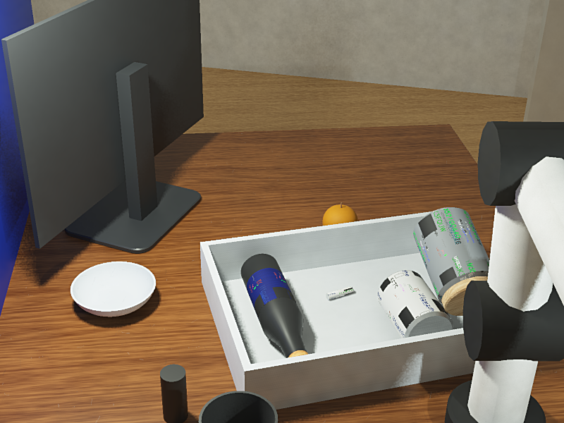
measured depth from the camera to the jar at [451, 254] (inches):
44
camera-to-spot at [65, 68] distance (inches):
47
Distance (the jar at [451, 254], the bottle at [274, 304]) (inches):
10
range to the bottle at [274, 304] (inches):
45
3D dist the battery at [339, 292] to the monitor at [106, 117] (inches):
18
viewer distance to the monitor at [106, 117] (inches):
51
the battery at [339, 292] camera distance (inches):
50
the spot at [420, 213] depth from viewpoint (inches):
53
